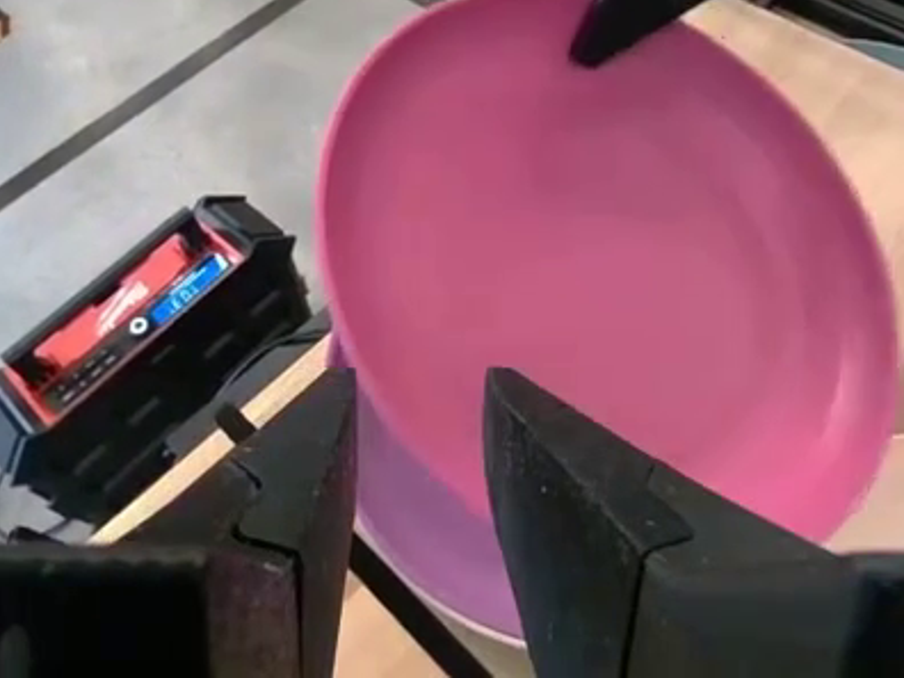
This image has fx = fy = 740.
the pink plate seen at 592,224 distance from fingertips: 16.8 centimetres.
